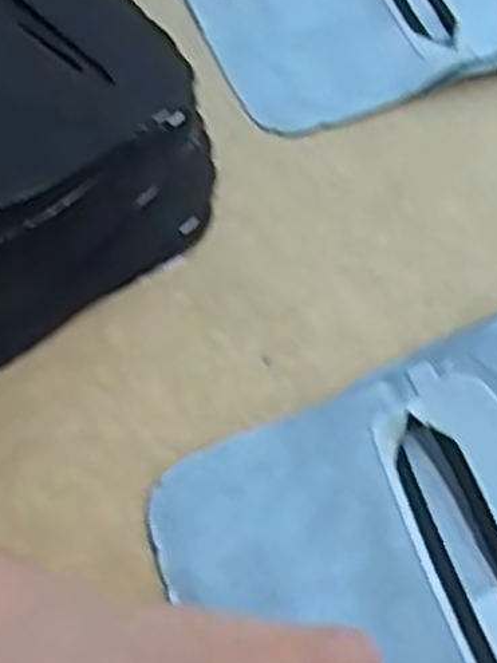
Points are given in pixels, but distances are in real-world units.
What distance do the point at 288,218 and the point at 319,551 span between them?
4.94 inches

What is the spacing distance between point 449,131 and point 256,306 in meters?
0.113

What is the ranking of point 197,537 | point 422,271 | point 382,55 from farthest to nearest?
point 382,55, point 422,271, point 197,537

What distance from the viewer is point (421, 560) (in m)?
0.308

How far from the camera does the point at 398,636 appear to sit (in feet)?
0.985

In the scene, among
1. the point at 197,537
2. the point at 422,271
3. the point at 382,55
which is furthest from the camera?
the point at 382,55

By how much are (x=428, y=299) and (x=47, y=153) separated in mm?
146

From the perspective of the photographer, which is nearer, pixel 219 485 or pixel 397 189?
pixel 219 485

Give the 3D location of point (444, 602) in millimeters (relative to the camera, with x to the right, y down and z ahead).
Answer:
(62, 86, 303)

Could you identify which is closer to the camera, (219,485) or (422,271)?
(219,485)

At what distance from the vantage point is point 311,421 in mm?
324

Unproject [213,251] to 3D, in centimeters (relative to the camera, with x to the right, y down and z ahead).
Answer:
(-1.3, -3.0, 35.8)

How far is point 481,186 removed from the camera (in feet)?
1.217

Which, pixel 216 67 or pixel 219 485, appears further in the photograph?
pixel 216 67

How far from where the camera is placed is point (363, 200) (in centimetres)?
36.9

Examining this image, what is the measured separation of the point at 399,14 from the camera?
1.317 feet

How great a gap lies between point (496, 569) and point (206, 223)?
16.2 cm

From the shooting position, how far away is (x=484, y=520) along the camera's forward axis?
0.313m

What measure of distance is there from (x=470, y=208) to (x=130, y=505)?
0.172 m

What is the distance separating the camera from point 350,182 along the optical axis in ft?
1.222

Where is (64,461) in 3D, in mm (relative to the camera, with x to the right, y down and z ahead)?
(-61, 43, 325)

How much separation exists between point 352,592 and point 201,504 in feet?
0.185

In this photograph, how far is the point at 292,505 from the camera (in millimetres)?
316
